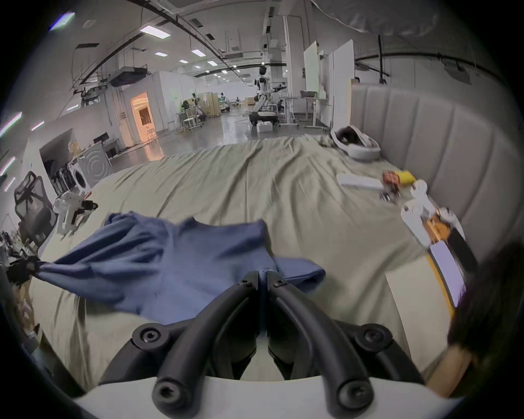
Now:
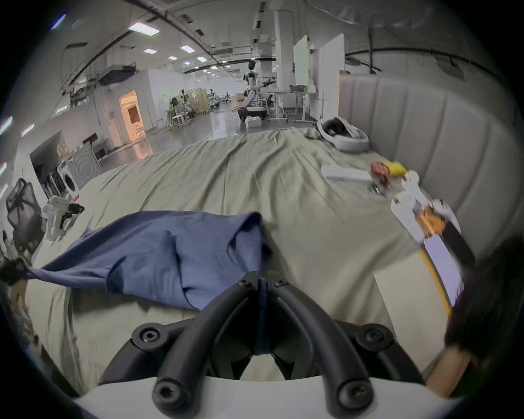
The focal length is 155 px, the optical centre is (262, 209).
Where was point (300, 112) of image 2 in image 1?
[311, 118]
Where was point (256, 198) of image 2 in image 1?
[278, 203]
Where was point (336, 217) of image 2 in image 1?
[351, 223]
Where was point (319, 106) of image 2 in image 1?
[329, 112]
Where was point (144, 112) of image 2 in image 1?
[155, 114]
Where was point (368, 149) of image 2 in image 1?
[380, 158]
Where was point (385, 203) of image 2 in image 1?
[395, 210]
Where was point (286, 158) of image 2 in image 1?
[303, 165]
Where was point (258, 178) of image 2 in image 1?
[278, 184]
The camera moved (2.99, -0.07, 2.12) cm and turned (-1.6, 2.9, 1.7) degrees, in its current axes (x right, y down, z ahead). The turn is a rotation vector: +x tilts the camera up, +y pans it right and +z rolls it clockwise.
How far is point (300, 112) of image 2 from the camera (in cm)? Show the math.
Match in image 1: (311, 118)
Lens distortion: too large to triangulate
Depth by eye ≈ 404.5 cm
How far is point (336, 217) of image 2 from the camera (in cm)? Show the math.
Match in image 1: (351, 223)
Lens distortion: too large to triangulate
Depth by eye ≈ 27.5 cm
